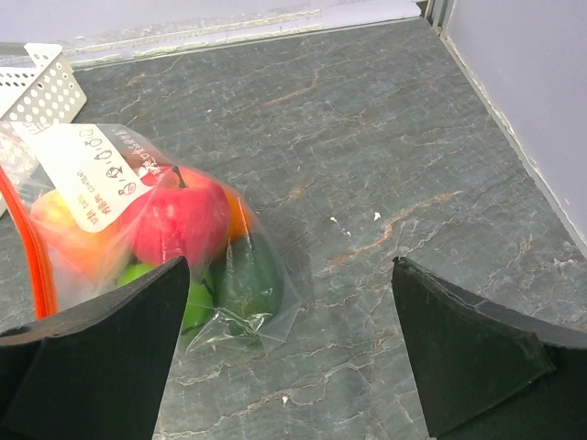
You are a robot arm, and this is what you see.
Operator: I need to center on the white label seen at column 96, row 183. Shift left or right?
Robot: left
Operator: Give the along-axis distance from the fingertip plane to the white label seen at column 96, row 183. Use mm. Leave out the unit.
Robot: 99
